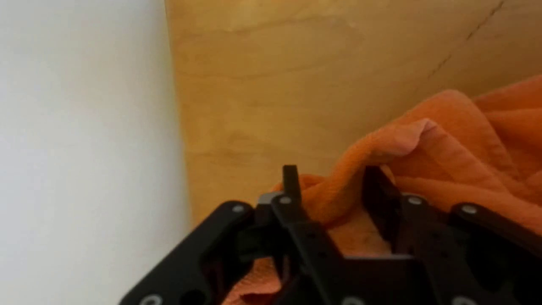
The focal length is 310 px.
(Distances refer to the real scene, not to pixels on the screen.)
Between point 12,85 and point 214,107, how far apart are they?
19.5 cm

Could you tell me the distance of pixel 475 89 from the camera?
20.2 cm

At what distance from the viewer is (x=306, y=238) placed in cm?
9.4

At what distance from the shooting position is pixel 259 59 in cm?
28.7

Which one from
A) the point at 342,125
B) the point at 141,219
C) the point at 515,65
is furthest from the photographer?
the point at 141,219

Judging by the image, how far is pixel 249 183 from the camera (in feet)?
1.086

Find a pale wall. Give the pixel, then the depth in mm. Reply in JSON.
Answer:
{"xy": [85, 148], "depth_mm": 357}

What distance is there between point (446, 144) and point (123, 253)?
401 mm

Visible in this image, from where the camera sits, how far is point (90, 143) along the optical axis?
0.360m

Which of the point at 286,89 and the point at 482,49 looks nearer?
the point at 482,49

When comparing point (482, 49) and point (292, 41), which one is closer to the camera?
point (482, 49)

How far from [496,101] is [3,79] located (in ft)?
1.338

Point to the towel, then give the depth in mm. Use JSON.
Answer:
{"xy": [456, 161], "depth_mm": 150}

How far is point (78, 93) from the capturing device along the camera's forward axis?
34.7 centimetres

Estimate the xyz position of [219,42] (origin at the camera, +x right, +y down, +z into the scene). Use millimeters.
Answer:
(-53, -111, 308)

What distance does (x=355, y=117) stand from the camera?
0.250 meters

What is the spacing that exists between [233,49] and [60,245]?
28.9 cm

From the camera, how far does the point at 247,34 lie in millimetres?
288

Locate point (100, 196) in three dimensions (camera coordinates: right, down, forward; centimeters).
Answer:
(-20.7, 5.2, 37.5)
